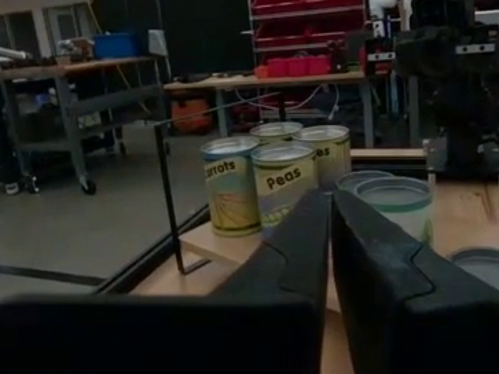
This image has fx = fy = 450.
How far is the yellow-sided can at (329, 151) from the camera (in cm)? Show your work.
Actual size ~ 6.5 cm
Endpoints: (317, 127), (342, 175)
Size in the image = sqrt((342 - 317)**2 + (175 - 127)**2) = 54 px
Distance from the camera = focal length * actual size / size in the image = 450 * 6.5 / 54 = 54.2 cm
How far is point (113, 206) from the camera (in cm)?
328.4
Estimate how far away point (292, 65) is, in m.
3.503
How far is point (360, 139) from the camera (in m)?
3.804
